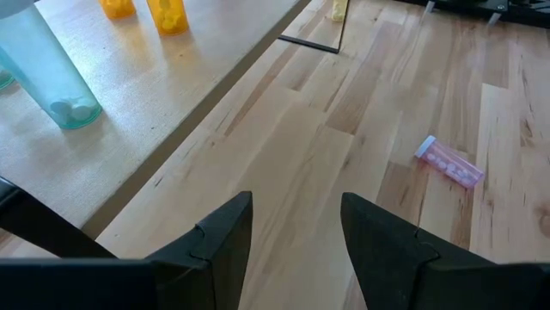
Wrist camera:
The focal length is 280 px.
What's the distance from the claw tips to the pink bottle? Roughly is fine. 25 centimetres.
